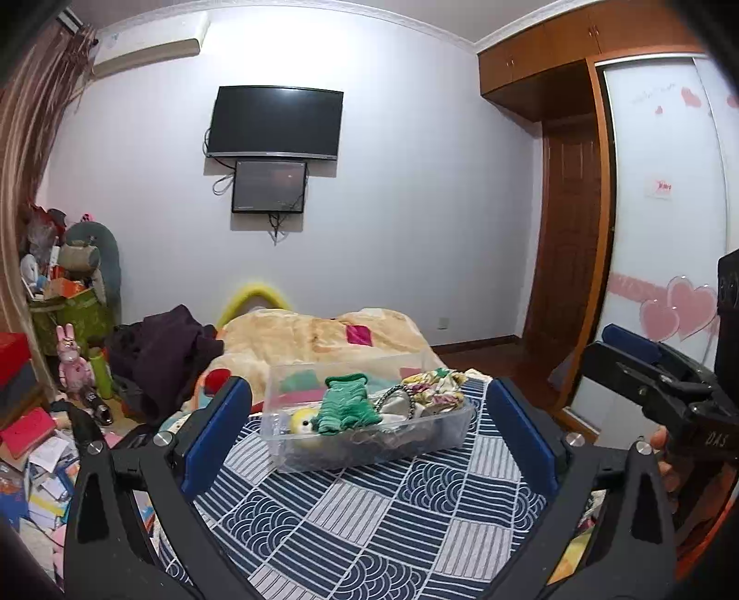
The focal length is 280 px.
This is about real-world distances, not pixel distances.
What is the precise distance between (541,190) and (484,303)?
3.796 ft

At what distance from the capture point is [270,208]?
1.382m

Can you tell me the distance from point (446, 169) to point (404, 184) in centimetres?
35.8

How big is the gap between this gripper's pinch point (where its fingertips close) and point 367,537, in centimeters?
23.2

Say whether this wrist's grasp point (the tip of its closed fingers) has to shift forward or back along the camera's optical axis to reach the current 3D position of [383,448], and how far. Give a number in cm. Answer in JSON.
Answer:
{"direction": "forward", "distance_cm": 18.3}

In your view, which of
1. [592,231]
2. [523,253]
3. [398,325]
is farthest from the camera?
[523,253]

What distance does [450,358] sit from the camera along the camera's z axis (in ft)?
6.872

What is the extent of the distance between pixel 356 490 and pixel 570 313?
221.0 cm

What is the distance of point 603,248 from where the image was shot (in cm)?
101.7

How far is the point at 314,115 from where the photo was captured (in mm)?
1315

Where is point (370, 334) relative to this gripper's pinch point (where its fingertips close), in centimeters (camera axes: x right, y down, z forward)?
(0.4, 8.2, 79.5)

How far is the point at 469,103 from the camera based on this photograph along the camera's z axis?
65.60 inches

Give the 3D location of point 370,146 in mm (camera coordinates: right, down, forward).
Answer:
(4, -917, 1537)

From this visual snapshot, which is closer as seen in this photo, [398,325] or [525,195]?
[398,325]

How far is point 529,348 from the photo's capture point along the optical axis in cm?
224.4

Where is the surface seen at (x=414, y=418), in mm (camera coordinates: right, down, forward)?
(53, 142, 313)

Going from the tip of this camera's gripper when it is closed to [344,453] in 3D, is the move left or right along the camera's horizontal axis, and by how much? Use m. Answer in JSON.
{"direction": "left", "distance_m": 0.030}

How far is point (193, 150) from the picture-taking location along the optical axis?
1189 millimetres

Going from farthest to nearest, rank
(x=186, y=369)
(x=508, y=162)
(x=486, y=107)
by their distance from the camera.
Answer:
(x=508, y=162)
(x=486, y=107)
(x=186, y=369)

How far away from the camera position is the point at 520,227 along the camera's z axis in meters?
2.126

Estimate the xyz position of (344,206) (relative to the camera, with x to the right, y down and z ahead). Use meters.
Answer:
(-0.144, -0.541, 1.592)

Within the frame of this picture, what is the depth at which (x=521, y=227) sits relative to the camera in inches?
83.85

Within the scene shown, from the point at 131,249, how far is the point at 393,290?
1.675m

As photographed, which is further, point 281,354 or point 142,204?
point 142,204

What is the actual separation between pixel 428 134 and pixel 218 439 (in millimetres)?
1982

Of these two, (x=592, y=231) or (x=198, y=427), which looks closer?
(x=198, y=427)

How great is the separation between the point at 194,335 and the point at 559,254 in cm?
242.5
